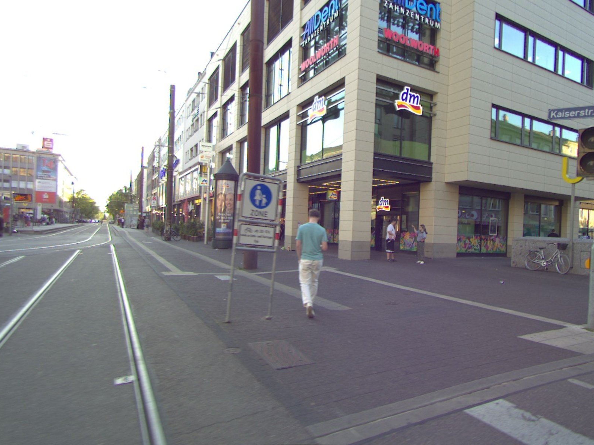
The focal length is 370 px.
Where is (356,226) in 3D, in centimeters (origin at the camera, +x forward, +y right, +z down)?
(1600, 261, 16)

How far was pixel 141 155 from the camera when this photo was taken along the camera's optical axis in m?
58.8

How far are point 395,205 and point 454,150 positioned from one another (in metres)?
4.14

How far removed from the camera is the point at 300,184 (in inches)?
838

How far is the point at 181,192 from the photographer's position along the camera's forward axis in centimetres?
5027

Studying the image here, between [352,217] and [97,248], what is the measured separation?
12.5 meters

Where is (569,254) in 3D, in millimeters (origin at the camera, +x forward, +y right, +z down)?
(13684, 10346, 1165)

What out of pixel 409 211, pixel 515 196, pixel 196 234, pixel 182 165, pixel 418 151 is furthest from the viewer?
pixel 182 165

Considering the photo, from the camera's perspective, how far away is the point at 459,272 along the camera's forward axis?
13752mm

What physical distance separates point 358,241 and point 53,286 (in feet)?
37.3

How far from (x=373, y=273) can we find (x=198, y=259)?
7.27m

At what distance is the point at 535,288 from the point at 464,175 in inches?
326

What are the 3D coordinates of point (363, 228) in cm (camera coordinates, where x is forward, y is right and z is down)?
(1617, 296, 28)

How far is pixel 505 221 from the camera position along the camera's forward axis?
2152cm

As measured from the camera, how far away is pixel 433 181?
59.7 ft

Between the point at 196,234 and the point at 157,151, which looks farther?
the point at 157,151

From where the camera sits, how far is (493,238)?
21127 millimetres

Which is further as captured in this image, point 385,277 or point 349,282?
point 385,277

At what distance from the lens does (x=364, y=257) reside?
53.2 ft

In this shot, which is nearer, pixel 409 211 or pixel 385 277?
pixel 385 277

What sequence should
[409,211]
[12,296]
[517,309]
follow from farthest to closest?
[409,211]
[517,309]
[12,296]

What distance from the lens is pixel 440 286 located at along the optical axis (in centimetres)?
983

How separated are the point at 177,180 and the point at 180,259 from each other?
41.0 metres
